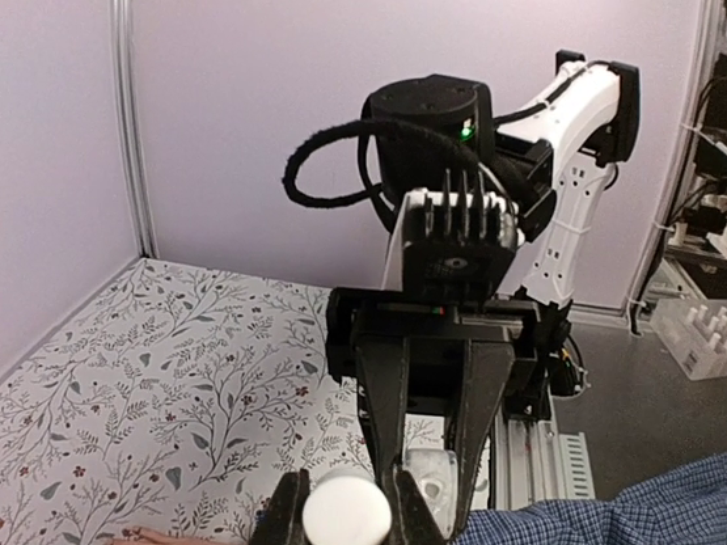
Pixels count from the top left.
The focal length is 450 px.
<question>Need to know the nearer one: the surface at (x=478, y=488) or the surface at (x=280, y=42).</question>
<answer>surface at (x=478, y=488)</answer>
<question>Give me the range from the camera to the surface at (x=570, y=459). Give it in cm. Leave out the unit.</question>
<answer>49.6</answer>
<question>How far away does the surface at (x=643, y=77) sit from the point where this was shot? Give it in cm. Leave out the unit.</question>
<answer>58.0</answer>
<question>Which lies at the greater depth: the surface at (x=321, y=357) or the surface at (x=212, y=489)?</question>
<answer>surface at (x=321, y=357)</answer>
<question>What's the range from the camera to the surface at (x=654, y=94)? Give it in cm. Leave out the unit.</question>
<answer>58.8</answer>
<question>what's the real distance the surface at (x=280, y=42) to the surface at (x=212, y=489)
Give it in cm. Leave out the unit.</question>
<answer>67.5</answer>
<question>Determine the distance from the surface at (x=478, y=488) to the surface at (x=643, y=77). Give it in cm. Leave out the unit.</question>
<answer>65.6</answer>
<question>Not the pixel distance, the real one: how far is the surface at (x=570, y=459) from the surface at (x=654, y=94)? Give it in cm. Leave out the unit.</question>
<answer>57.4</answer>
